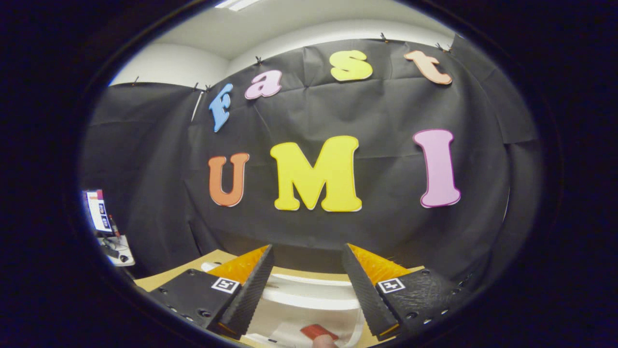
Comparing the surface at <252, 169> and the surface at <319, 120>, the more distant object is the surface at <252, 169>.
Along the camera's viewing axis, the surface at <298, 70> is 604 mm out.
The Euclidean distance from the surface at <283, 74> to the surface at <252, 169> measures 596 mm.
